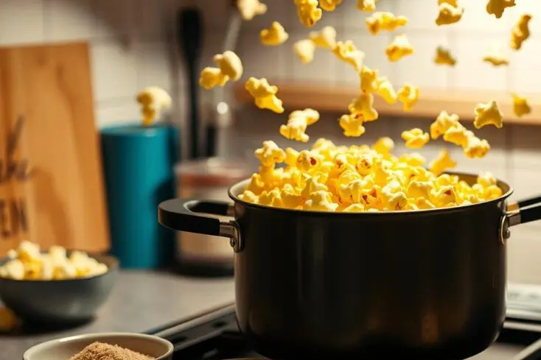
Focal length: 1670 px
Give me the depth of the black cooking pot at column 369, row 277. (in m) roughly 1.32 m
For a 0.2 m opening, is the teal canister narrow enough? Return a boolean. true
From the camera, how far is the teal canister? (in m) roughly 2.27 m
